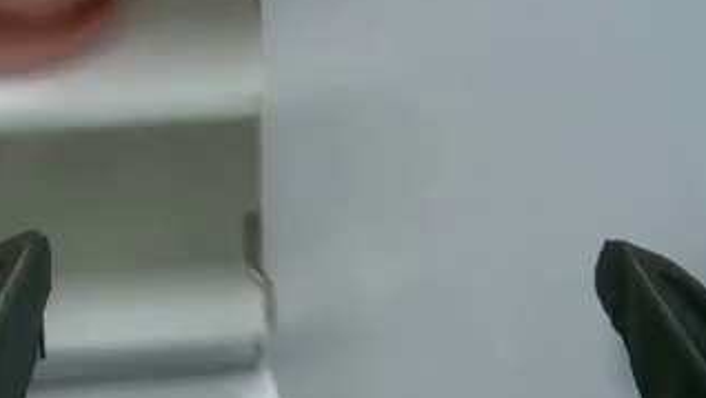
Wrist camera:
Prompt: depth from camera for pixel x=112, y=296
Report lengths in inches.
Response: Measured from the camera, pixel x=112, y=296 is 26 in away.

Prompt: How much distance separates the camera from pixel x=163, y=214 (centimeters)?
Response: The depth of pixel x=163, y=214 is 72 cm.

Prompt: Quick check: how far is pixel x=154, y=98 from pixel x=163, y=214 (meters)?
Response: The distance separating pixel x=154, y=98 and pixel x=163, y=214 is roughly 0.28 m.

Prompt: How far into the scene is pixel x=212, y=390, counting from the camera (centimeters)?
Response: The distance between the lens and pixel x=212, y=390 is 74 cm.

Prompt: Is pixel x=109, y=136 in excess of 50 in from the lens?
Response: nope

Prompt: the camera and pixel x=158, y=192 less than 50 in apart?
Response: yep

